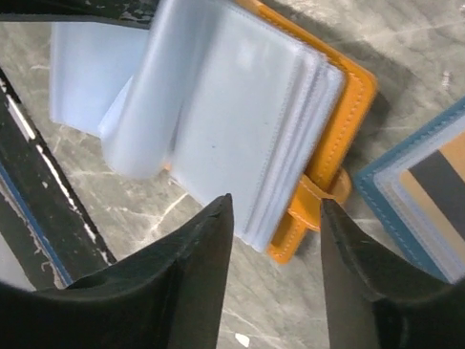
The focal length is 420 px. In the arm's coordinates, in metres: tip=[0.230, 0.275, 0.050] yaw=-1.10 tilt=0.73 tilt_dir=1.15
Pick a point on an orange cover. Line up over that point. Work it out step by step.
Orange cover: at (326, 181)
Spot straight below the gripper: (304, 184)
Error right in the picture ≈ 0.008 m
Error up in the picture ≈ 0.002 m
Picture right, in the arm's axes = (cos(yaw), sin(yaw)) = (cos(-1.10), sin(-1.10)) = (0.454, -0.891)
Picture up, in the arm's axes = (-sin(yaw), cos(yaw)) = (0.891, 0.454)
Move = error right * picture right + error up * picture up = 0.008 * (0.454, -0.891) + 0.002 * (0.891, 0.454) = (0.005, -0.006) m
Goal = tip + move = (0.230, 0.275) + (0.005, -0.006) = (0.235, 0.269) m
Length of the move = sqrt(0.005^2 + (-0.006)^2) = 0.008 m
Lined up before the move (within 0.02 m)? 0.008 < 0.02, so yes
